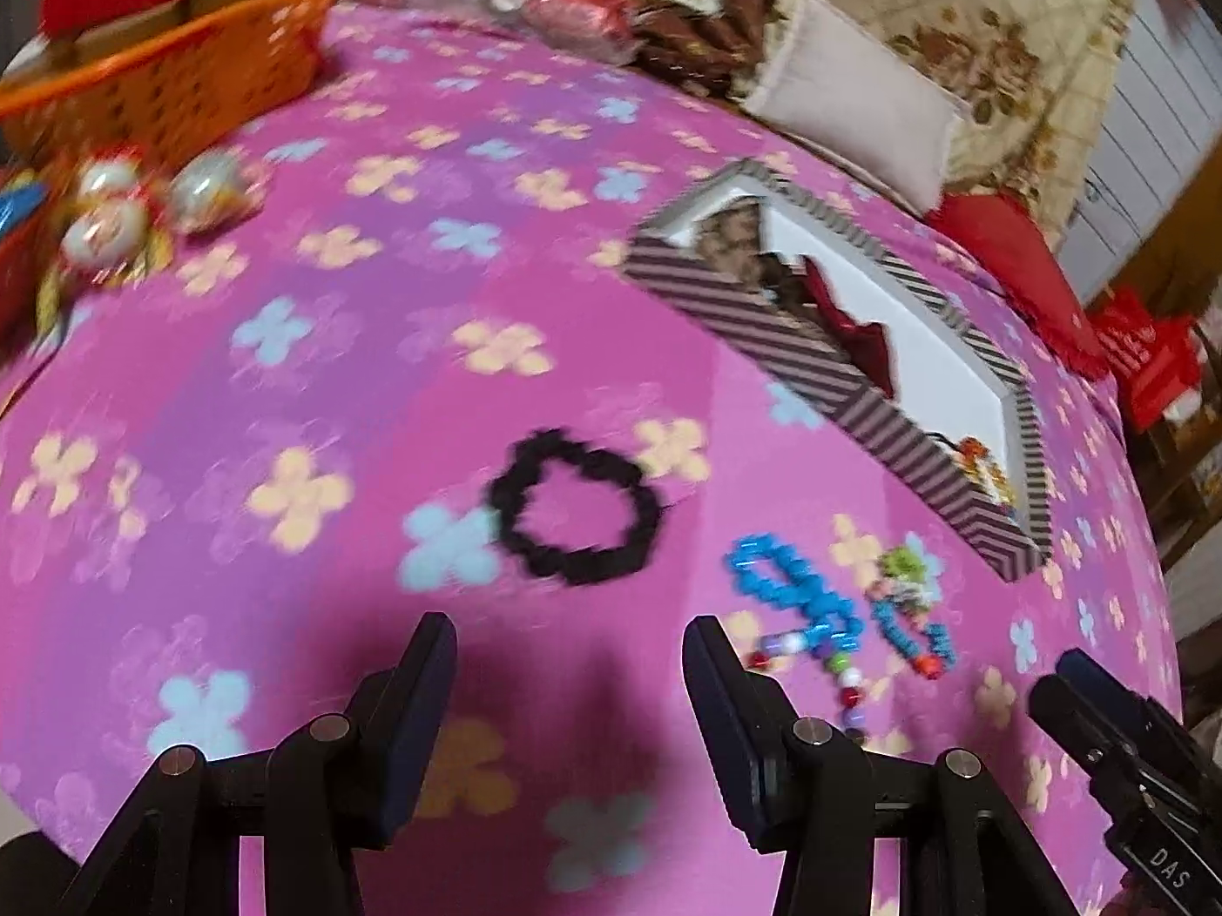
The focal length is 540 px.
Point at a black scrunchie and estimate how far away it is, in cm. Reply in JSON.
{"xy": [585, 565], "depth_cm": 19.8}
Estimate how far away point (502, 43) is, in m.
0.52
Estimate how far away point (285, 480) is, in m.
0.18
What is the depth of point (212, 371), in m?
0.20
